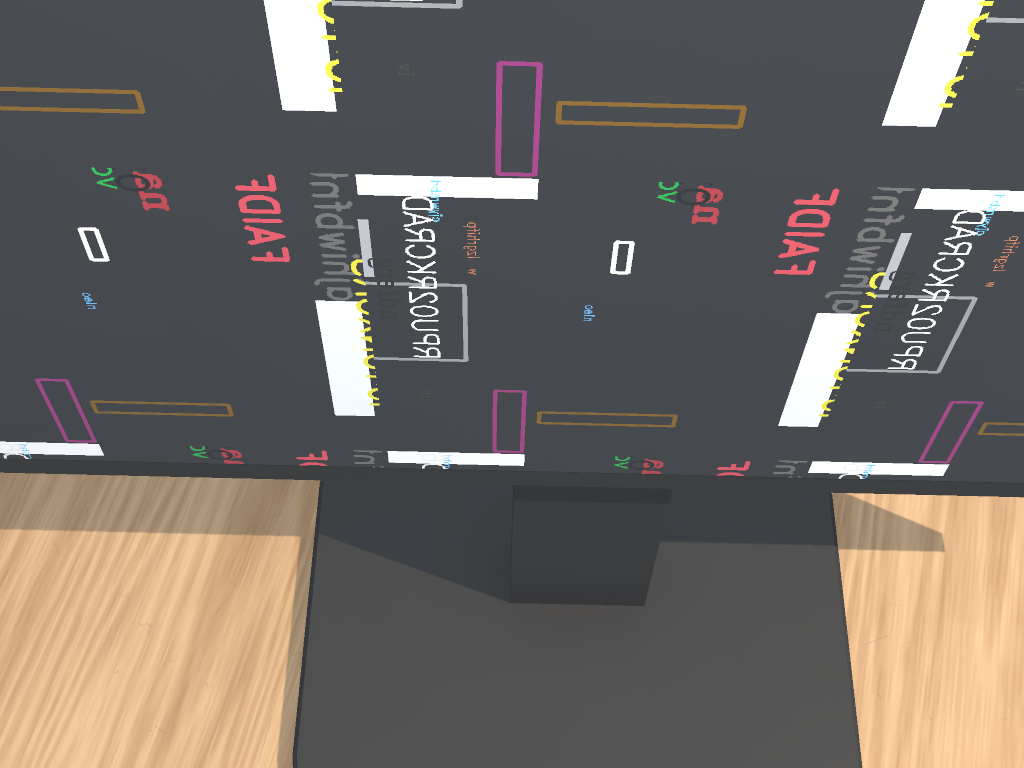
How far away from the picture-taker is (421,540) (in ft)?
1.98

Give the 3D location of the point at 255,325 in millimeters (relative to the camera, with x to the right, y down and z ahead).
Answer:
(-71, -16, 402)

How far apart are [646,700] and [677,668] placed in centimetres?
1.9

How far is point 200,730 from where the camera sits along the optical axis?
0.57 meters

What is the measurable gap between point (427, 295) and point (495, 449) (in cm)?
8.6

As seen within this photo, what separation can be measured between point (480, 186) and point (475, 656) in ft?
0.91

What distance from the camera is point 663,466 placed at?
46.7 centimetres

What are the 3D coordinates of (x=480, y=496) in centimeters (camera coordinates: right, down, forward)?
(-1.3, 4.8, 61.4)

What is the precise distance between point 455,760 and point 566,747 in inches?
1.70

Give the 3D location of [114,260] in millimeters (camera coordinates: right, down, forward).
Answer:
(-104, -32, 377)

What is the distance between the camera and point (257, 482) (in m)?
0.63

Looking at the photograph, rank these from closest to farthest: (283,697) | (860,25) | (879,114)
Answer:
1. (860,25)
2. (879,114)
3. (283,697)

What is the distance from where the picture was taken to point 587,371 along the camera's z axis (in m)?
0.42

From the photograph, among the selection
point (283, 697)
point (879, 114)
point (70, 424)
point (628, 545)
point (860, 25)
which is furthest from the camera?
point (283, 697)

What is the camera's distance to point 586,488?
503mm

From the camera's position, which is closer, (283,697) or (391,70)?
(391,70)

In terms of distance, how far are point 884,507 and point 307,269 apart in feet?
1.11

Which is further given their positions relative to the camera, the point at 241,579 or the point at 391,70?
the point at 241,579

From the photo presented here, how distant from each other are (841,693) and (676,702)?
2.59 inches

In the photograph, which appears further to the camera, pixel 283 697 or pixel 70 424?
pixel 283 697

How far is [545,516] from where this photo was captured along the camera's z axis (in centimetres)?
52.2

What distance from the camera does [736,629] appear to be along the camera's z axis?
23.01 inches

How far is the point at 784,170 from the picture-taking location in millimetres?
342
